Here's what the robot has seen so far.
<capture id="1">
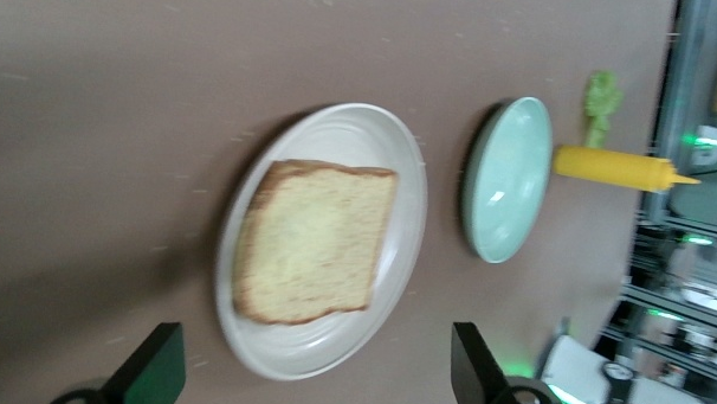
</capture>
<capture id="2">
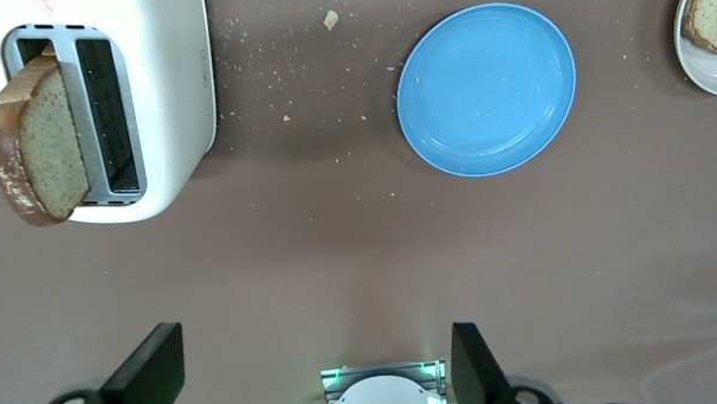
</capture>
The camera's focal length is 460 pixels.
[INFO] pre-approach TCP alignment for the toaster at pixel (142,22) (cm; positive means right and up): (-14.0, 14.6)
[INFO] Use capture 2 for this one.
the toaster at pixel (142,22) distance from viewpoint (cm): 33.1
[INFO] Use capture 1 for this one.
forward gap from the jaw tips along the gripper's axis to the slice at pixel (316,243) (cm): 14.4
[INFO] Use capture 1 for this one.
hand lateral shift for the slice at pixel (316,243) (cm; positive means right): -1.1
